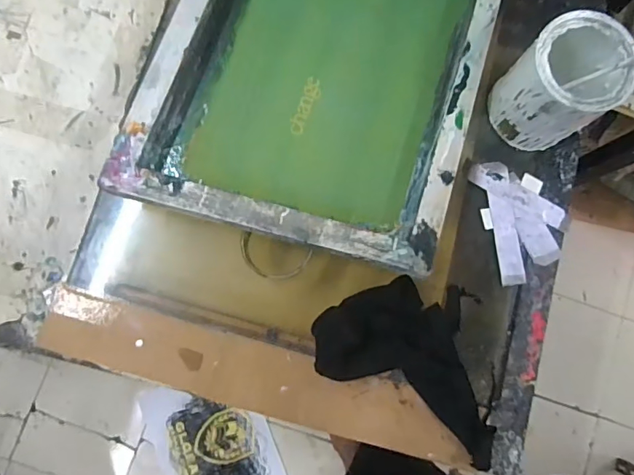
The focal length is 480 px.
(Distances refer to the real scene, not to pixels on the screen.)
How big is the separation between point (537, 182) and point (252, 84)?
38.1 cm

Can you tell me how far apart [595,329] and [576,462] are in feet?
1.21

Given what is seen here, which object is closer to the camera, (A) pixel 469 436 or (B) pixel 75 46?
(A) pixel 469 436

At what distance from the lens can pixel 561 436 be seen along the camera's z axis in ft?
4.29

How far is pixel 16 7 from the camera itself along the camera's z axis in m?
0.61

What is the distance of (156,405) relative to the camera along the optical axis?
4.289 feet

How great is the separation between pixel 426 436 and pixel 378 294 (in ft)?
0.57

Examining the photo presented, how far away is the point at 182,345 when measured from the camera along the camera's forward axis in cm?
57.6

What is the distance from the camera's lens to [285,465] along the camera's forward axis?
50.64 inches

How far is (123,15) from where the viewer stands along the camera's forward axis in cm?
61.4

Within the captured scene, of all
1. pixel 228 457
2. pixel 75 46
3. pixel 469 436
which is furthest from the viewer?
pixel 228 457

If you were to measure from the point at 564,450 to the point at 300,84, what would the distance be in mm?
1277

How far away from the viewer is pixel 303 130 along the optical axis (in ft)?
1.86

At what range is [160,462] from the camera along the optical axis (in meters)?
1.30

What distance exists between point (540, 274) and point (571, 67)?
0.846ft

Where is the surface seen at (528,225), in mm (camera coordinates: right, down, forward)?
(270, -15, 587)

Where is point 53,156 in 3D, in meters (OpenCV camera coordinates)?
(-0.319, -0.100, 0.598)

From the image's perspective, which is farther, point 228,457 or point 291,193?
point 228,457

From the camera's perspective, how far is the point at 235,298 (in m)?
0.58

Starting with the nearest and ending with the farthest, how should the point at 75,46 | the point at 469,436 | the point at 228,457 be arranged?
the point at 469,436
the point at 75,46
the point at 228,457

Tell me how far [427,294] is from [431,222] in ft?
0.49

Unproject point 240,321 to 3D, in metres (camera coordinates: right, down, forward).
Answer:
(-0.089, 0.100, 0.577)

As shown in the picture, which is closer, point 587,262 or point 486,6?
point 486,6
